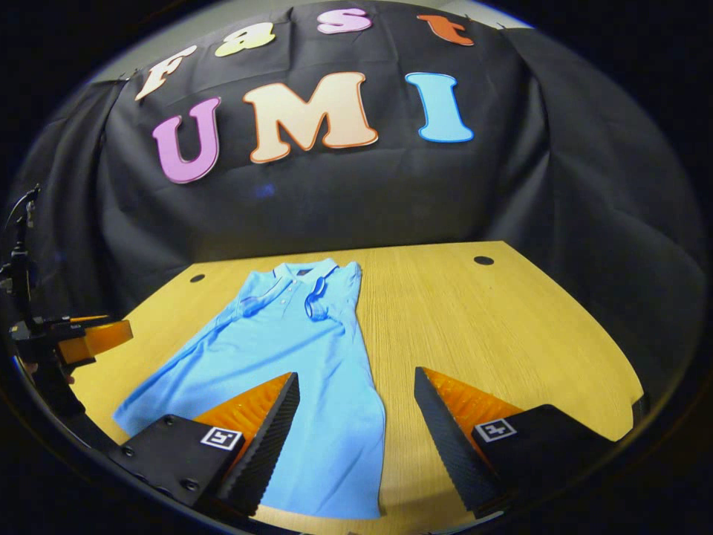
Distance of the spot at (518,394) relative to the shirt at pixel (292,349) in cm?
34.1 cm
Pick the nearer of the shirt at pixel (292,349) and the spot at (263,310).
the shirt at pixel (292,349)
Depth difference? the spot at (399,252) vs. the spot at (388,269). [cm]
9.5 cm
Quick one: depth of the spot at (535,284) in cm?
42.1 cm
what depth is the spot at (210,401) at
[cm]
24.4 cm
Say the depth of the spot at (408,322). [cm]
38.3 cm
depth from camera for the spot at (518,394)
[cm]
20.7 cm
